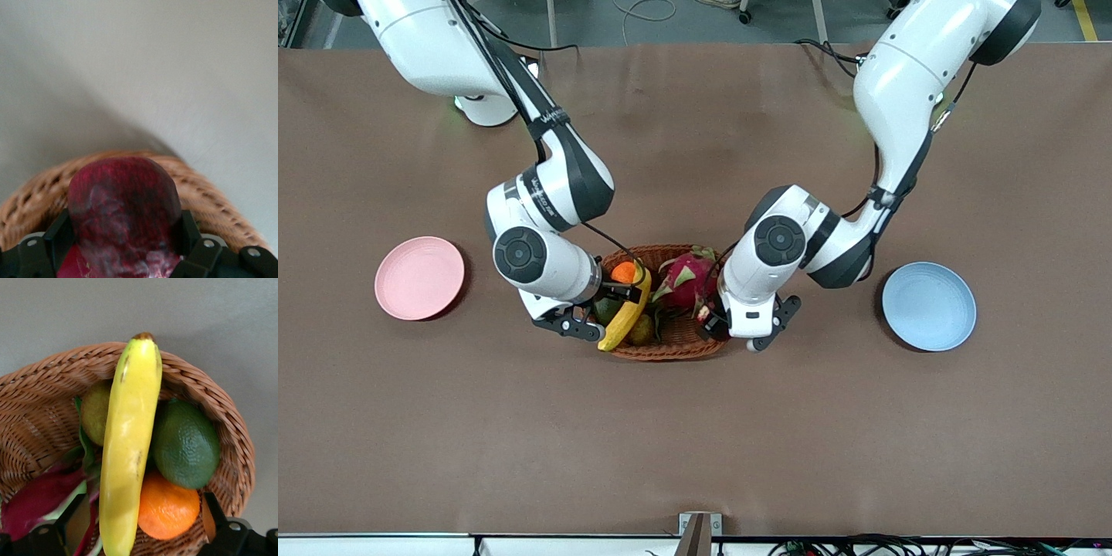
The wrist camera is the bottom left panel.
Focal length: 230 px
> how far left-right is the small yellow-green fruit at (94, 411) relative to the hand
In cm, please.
5.0 left
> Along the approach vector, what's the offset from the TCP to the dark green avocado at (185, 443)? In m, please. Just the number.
0.032
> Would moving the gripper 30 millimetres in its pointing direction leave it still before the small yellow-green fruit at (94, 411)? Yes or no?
Yes
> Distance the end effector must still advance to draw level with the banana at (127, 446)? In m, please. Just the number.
0.018
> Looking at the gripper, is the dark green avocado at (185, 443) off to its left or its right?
right
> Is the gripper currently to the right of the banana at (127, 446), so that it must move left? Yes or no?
Yes
